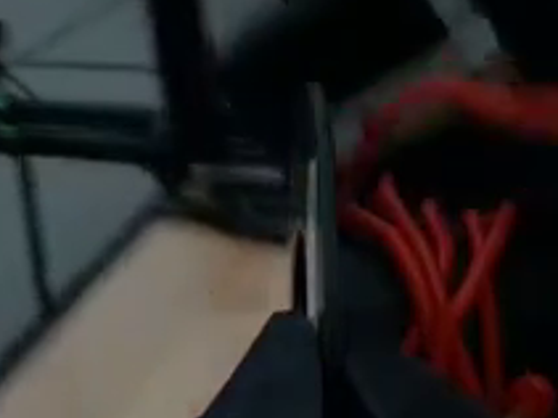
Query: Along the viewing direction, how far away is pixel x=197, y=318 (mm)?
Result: 520 millimetres
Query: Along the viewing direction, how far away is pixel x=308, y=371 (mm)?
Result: 86 millimetres
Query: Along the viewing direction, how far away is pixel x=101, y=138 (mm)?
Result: 722 millimetres
